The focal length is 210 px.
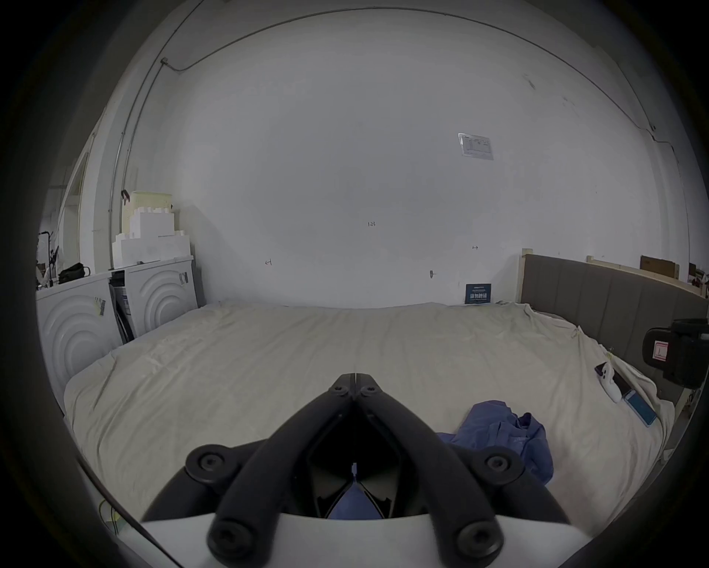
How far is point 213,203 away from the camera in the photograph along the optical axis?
3.926 feet

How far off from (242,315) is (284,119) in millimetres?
1238

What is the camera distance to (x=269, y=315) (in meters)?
1.011

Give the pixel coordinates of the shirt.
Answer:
[506,434]

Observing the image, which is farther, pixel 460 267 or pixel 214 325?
pixel 460 267

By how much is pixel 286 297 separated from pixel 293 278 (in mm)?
139

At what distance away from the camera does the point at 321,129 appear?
1031 mm

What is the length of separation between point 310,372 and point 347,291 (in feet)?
2.320

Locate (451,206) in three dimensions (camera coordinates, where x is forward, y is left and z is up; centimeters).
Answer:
(105.6, -54.3, 44.3)

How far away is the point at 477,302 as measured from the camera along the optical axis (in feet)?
3.738

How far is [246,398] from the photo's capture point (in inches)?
16.32

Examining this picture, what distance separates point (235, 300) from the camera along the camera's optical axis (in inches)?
49.62

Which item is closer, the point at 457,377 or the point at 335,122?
the point at 457,377

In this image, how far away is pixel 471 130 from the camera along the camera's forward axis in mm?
929

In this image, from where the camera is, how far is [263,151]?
3.581 ft

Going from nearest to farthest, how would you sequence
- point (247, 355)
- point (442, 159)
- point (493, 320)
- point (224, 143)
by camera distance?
point (247, 355) < point (493, 320) < point (442, 159) < point (224, 143)

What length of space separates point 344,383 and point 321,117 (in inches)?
56.27

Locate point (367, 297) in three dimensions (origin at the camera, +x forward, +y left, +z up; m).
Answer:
(1.207, -0.073, -0.074)
